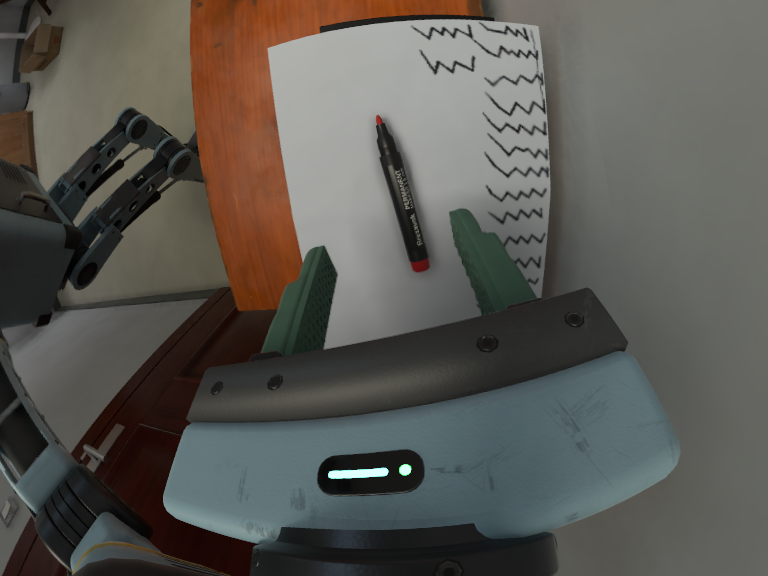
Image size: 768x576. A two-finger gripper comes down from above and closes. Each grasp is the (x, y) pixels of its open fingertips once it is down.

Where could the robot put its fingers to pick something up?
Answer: [[376, 201], [426, 187]]

